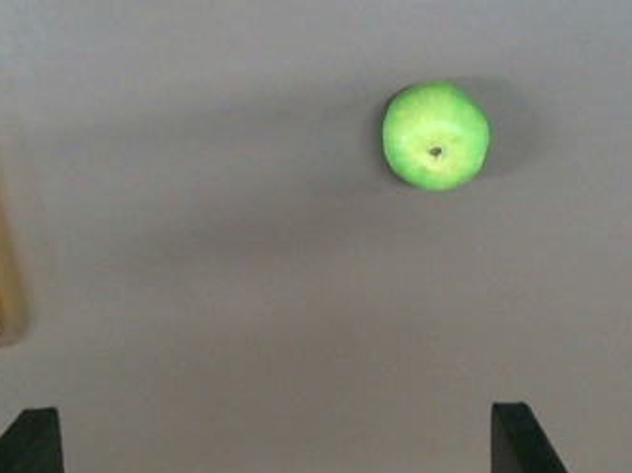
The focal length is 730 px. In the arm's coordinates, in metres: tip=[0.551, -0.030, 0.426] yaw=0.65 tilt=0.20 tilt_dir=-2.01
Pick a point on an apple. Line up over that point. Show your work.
Apple: pixel (436, 130)
Spot straight below the gripper: (395, 132)
Error right in the image ≈ 0.029 m
Error up in the image ≈ 0.002 m
Image right, in the arm's axes = (cos(yaw), sin(yaw)) = (cos(0.65), sin(0.65)) = (0.796, 0.605)
Image up, in the arm's axes = (-sin(yaw), cos(yaw)) = (-0.605, 0.796)
Move = error right × image right + error up × image up = 0.029 × (0.796, 0.605) + 0.002 × (-0.605, 0.796) = (0.022, 0.019) m
Target = tip + move = (0.551, -0.030) + (0.022, 0.019) = (0.573, -0.011) m
Distance to move = √(0.022² + 0.019²) = 0.029 m
Lined up before moving (within 0.02 m)? 0.029 ≥ 0.02, so no
